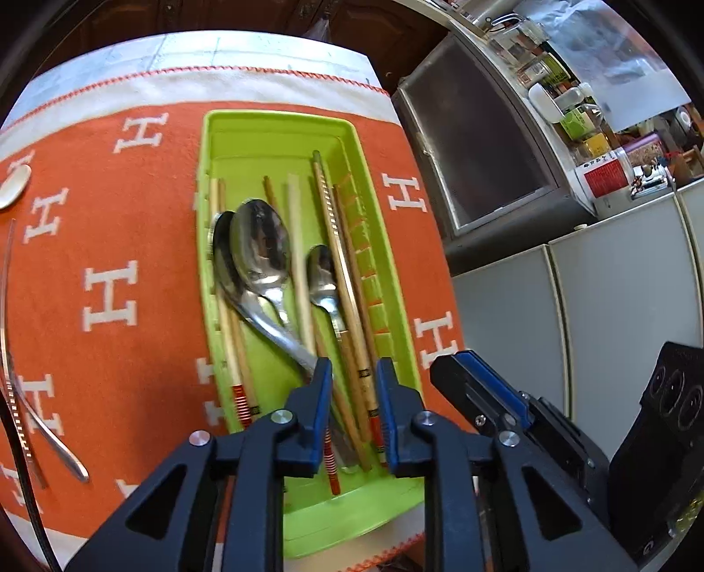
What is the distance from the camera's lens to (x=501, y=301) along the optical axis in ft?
1.810

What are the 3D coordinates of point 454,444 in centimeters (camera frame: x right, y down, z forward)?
(3.0, 4.2, 6.6)

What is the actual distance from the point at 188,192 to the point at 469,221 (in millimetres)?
602

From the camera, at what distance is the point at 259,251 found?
6.33 inches

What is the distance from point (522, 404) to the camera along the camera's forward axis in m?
0.109

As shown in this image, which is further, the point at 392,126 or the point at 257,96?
the point at 392,126

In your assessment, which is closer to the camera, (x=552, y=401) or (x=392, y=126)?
(x=392, y=126)

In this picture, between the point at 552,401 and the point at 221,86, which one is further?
the point at 552,401

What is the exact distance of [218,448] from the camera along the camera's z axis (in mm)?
66

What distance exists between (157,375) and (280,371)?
3.36 inches

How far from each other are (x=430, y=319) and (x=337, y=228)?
0.117 m

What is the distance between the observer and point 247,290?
166 millimetres

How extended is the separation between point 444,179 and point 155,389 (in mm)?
726

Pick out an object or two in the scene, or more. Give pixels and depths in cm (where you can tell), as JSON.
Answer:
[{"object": "white ceramic spoon", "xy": [13, 187]}, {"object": "metal chopstick", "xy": [4, 337]}, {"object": "green utensil tray", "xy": [273, 132], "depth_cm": 17.6}]

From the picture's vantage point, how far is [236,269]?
0.161 meters

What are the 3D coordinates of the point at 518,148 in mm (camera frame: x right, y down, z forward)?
(360, -320, 431)

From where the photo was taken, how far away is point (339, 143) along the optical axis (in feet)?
0.666

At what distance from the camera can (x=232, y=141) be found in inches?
6.62
